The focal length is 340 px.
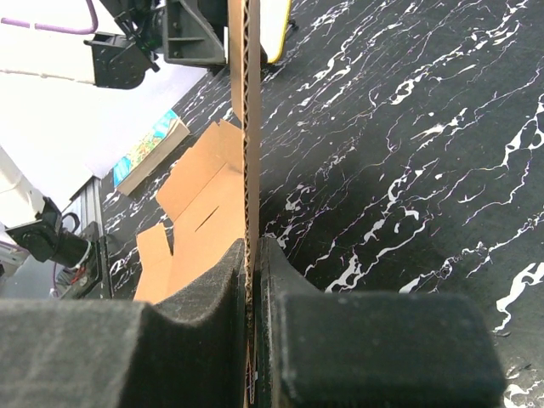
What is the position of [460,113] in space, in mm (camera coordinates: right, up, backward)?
(205, 102, -362)

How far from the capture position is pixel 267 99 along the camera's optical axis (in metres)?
0.609

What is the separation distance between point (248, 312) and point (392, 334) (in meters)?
0.075

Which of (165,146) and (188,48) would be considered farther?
(165,146)

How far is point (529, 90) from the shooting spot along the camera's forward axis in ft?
1.084

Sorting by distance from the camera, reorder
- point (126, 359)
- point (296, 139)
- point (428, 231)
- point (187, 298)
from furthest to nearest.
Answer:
point (296, 139)
point (428, 231)
point (187, 298)
point (126, 359)

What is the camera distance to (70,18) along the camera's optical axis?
2.323ft

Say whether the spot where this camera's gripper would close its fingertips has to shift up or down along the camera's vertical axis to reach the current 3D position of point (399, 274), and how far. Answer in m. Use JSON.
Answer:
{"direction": "down", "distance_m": 0.045}

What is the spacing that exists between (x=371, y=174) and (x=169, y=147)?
0.478 metres

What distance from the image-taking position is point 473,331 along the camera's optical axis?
0.032m

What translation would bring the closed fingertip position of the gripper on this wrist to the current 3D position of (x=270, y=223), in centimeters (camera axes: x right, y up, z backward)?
(0.6, -0.5, -28.2)

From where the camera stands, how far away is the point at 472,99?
1.192ft

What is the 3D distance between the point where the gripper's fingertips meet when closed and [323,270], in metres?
0.217

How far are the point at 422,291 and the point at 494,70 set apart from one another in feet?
0.872

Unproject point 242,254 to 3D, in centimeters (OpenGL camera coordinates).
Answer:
(-1.1, -1.7, -12.4)

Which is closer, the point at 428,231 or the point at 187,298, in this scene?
the point at 187,298

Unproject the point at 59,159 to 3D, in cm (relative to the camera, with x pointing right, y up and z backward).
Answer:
(-54.2, 12.1, -84.0)

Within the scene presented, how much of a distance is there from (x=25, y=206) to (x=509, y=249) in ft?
2.160

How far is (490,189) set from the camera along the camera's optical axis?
0.299 m

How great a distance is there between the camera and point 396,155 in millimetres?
379

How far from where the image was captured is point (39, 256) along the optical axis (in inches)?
23.42

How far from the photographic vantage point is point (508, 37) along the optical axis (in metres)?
0.380

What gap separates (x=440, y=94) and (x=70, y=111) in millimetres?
801

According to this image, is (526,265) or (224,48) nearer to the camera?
(526,265)

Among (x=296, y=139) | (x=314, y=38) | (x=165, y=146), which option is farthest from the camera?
(x=165, y=146)

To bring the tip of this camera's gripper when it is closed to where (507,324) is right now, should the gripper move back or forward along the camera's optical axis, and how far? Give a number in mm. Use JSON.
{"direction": "forward", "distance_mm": 92}

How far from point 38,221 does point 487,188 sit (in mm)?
647
